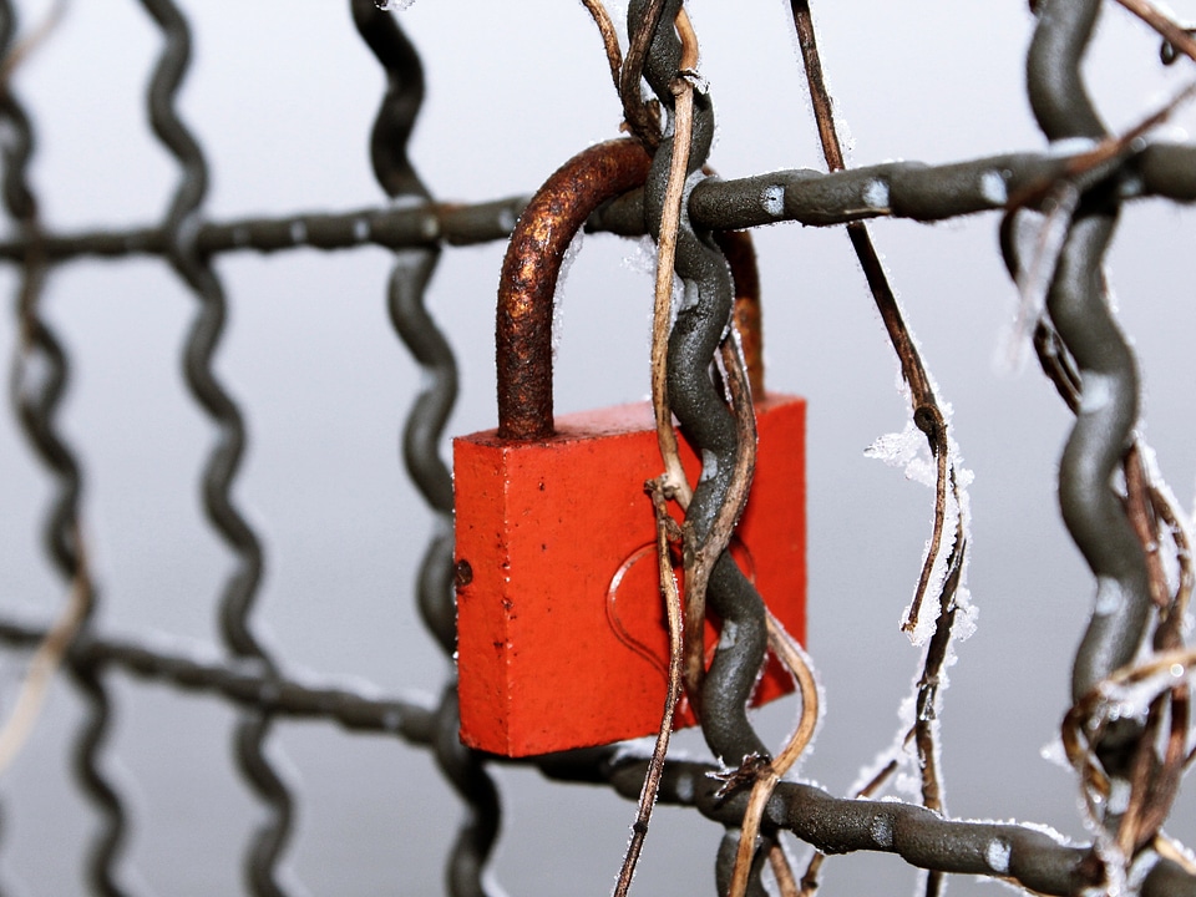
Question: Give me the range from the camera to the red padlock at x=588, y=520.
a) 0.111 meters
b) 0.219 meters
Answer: b

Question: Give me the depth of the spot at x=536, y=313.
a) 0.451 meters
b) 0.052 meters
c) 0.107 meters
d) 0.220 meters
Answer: d

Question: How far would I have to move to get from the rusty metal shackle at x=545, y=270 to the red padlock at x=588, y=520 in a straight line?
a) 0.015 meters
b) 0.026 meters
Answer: b

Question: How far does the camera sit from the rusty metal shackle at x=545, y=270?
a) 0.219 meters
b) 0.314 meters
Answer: a

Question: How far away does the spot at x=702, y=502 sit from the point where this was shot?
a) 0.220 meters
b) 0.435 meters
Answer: a

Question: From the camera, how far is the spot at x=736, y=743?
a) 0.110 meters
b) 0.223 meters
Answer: b

